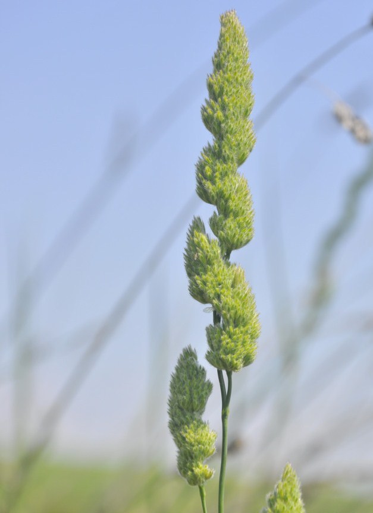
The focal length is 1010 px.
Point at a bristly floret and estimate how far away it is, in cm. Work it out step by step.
Position in the image: (191, 418)
Endpoints: (185, 348), (196, 484)
Span in the image = √((196 - 185)² + (484 - 348)²) = 136 px
Actual span ≈ 3.5 cm
Depth = focal length × actual span / span in the image = 1010 × 3.5 / 136 = 26.0 cm
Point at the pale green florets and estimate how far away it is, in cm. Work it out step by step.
Position in the image: (229, 203)
Endpoints: (226, 370), (232, 10)
Span in the image = √((232 - 226)² + (370 - 10)²) = 360 px
Actual span ≈ 9.3 cm
Depth = focal length × actual span / span in the image = 1010 × 9.3 / 360 = 26.1 cm
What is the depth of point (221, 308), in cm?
25.4
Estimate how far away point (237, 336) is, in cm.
25.3
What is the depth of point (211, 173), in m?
0.26
